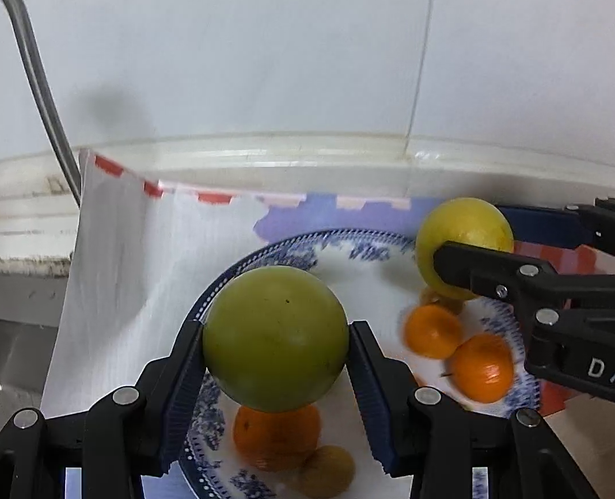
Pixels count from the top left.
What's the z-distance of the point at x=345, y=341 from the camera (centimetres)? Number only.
11.0
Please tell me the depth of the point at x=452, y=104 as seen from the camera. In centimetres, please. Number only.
24.4
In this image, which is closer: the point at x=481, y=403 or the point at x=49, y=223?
point at x=481, y=403
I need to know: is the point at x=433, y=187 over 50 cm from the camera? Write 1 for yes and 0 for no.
0
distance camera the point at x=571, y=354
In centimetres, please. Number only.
6.9
